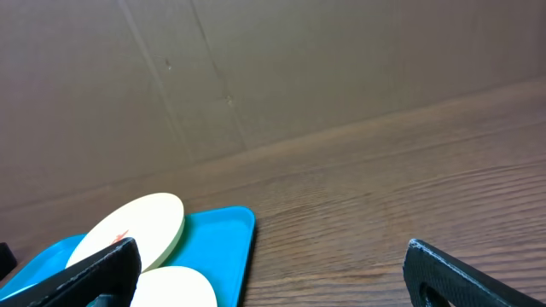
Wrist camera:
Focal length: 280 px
Prompt: What lateral correction lines the TCP up with the tray at 211,251?
A) right by 0.083 metres
B) left by 0.083 metres
Response: B

Prompt: What's the remaining forward stroke to the tray at 211,251?
A) 0.624 metres
B) 0.367 metres
C) 0.127 metres
D) 0.216 metres
Response: D

